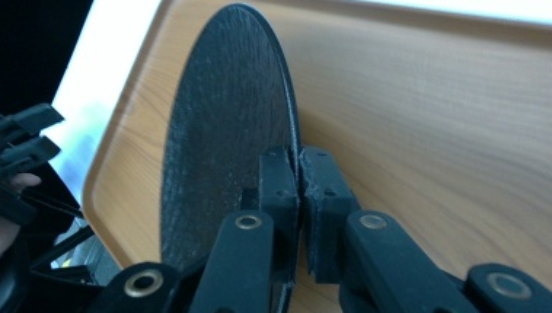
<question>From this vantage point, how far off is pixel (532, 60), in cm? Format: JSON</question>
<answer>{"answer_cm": 15.3}</answer>
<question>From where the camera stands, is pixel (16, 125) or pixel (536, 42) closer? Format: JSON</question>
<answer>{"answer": "pixel (536, 42)"}</answer>
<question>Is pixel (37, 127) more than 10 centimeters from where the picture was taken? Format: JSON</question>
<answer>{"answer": true}</answer>
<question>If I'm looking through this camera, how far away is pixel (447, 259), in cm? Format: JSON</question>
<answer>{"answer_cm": 15.6}</answer>
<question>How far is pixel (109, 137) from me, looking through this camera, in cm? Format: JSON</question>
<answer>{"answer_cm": 34.2}</answer>
